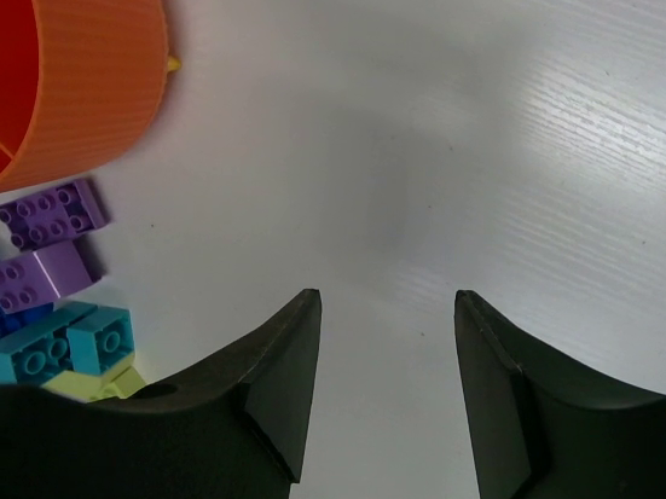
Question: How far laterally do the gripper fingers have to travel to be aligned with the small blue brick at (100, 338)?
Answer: left: 18 centimetres

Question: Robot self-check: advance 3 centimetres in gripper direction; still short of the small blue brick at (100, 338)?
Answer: yes

